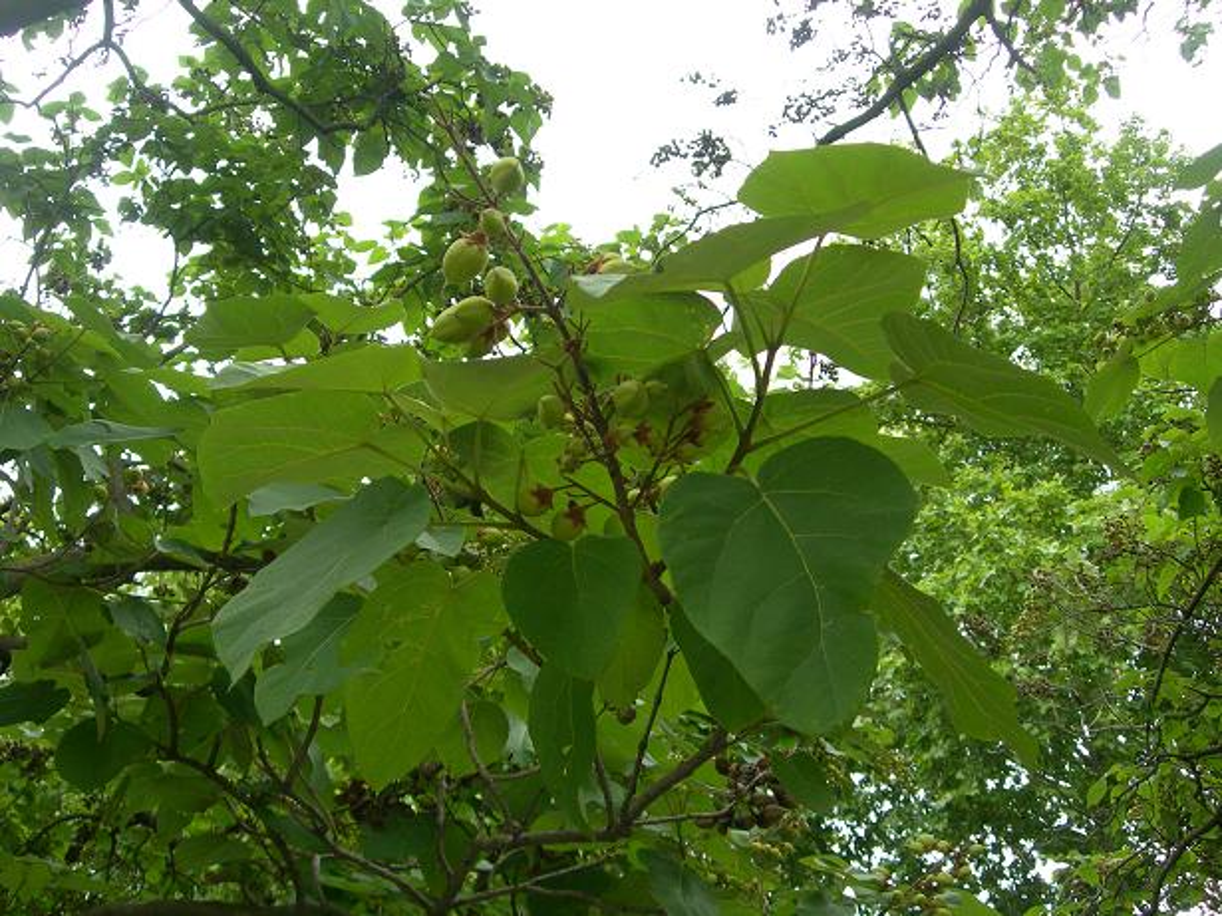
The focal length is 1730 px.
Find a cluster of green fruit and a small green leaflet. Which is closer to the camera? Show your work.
Cluster of green fruit: at (473, 263), depth ≈ 118.7 cm
Small green leaflet: at (791, 571), depth ≈ 96.8 cm
Depths: 96.8 < 118.7
Closer: small green leaflet
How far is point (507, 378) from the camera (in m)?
1.098
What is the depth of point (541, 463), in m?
1.252
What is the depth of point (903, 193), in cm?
103.3
